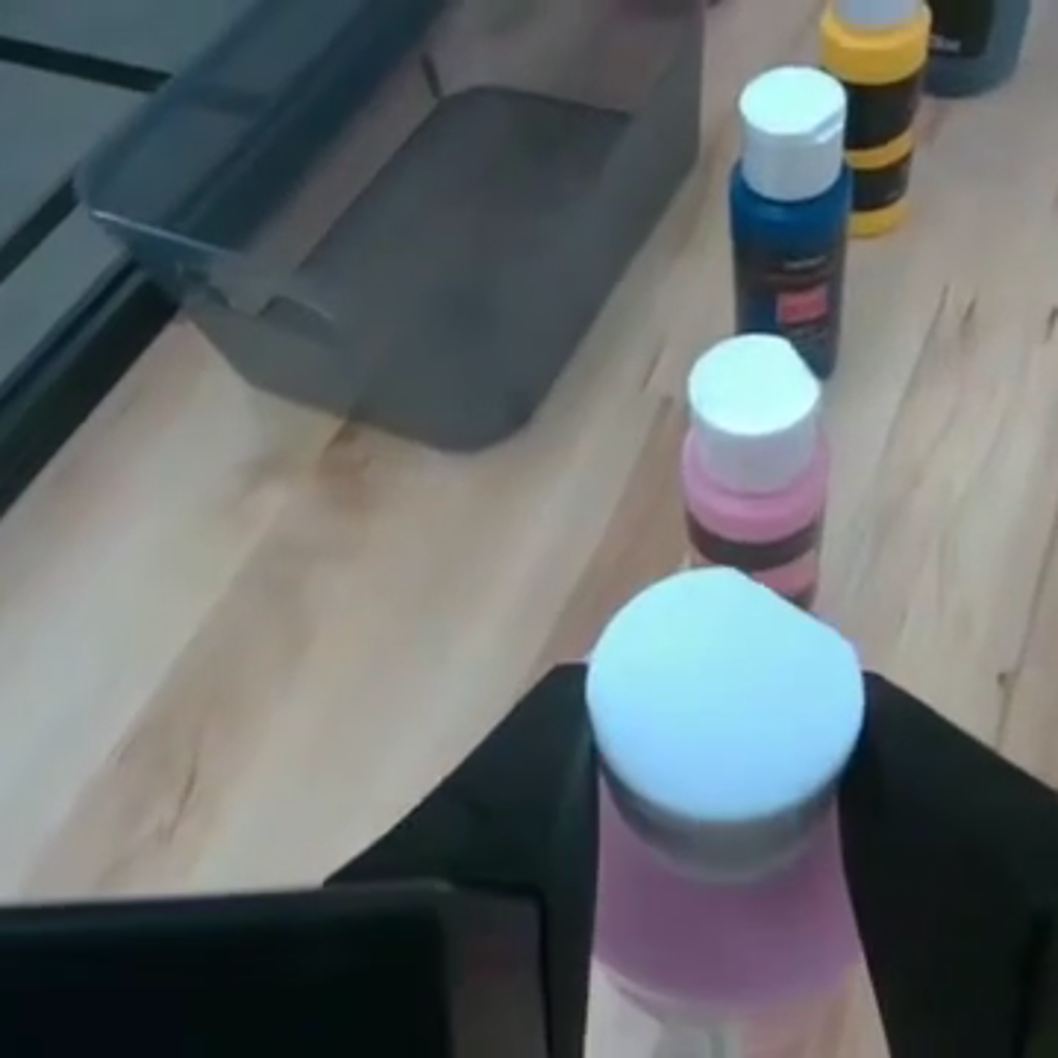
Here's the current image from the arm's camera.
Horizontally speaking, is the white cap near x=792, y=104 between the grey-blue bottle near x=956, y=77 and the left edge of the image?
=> Yes.
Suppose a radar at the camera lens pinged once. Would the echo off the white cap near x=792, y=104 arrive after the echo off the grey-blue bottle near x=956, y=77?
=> No.
